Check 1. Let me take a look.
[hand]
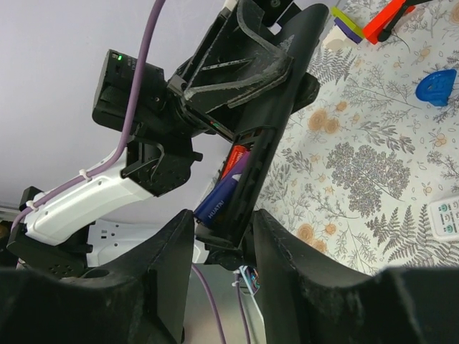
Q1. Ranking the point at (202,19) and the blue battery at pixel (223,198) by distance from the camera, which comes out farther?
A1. the point at (202,19)

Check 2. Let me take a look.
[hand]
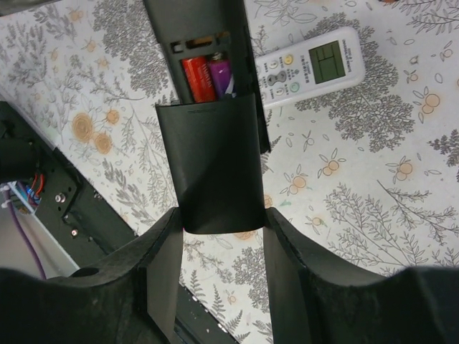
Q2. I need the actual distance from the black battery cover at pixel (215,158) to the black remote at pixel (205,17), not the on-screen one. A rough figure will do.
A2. 54mm

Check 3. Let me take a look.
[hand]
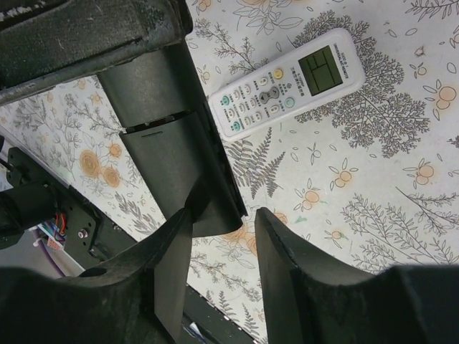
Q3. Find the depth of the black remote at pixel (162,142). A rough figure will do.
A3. 131mm

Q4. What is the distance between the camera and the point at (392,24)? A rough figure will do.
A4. 232mm

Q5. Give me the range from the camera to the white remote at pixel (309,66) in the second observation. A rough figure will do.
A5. 272mm

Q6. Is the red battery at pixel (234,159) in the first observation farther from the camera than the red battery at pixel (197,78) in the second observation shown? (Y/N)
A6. Y

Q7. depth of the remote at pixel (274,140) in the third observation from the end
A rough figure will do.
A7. 154mm

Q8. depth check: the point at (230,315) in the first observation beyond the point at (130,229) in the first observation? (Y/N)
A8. Y

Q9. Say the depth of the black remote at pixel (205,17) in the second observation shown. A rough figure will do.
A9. 117mm

